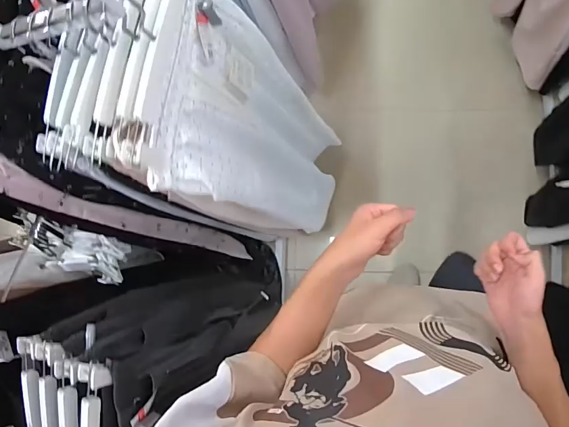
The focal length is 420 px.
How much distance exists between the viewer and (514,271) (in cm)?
47.0

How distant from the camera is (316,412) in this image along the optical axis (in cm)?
28.9

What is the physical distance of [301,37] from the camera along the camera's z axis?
117.1 centimetres

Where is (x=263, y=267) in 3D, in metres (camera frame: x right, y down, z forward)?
(-0.075, 0.189, 1.436)

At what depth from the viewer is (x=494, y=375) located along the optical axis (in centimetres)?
33.8

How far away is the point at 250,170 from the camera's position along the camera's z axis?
0.712m

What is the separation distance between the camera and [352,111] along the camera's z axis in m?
1.618

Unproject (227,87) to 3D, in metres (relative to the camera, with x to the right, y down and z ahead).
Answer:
(-0.091, -0.192, 0.621)

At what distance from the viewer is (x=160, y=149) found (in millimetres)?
490

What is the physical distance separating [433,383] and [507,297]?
0.209 m

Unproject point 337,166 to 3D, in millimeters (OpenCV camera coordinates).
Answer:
(202, -180, 1567)

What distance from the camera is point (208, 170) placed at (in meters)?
0.575

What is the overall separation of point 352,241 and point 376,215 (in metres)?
0.051

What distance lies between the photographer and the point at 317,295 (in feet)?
1.562
